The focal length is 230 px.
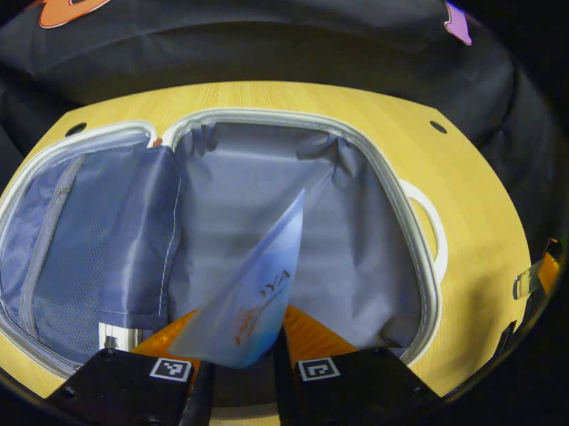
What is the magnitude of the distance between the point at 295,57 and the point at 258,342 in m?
0.502

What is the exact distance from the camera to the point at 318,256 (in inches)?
7.47

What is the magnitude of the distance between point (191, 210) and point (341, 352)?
0.171 metres

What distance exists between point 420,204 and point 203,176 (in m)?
0.290

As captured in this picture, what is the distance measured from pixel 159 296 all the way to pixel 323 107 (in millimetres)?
411

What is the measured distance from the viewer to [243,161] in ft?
0.758

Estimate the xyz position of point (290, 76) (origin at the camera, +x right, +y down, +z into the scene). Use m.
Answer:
(0.026, -0.331, 0.388)

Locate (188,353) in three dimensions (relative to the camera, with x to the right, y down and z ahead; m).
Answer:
(-0.040, 0.073, 0.073)

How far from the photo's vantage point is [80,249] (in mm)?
107

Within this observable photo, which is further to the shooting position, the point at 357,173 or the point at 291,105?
the point at 291,105

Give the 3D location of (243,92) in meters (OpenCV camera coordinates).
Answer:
(-0.068, -0.261, 0.355)

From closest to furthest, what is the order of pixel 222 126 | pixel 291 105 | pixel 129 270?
pixel 129 270 < pixel 222 126 < pixel 291 105

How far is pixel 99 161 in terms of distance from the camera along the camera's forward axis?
0.501 ft

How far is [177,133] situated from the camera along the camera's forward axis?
0.173 metres

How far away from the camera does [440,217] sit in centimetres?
26.9

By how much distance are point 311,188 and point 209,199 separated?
105mm

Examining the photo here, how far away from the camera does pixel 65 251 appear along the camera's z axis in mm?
101

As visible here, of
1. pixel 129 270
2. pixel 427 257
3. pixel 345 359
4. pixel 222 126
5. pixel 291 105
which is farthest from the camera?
pixel 291 105

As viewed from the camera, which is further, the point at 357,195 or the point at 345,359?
the point at 357,195

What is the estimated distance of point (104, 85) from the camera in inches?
10.38

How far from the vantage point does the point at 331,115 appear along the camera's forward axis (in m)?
0.354

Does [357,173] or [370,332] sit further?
[357,173]

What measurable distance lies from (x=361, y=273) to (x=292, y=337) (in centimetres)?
10.6
